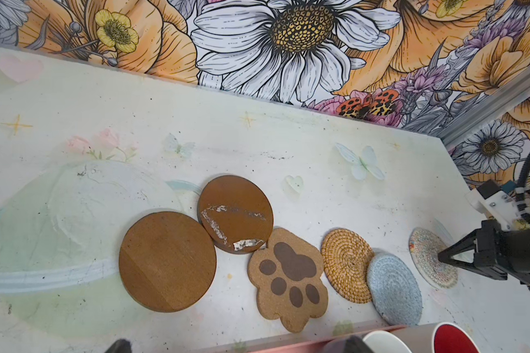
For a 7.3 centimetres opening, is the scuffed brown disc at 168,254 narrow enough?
no
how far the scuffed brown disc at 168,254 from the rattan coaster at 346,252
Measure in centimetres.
27.2 centimetres
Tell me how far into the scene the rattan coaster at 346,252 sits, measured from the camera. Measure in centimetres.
43.0 centimetres
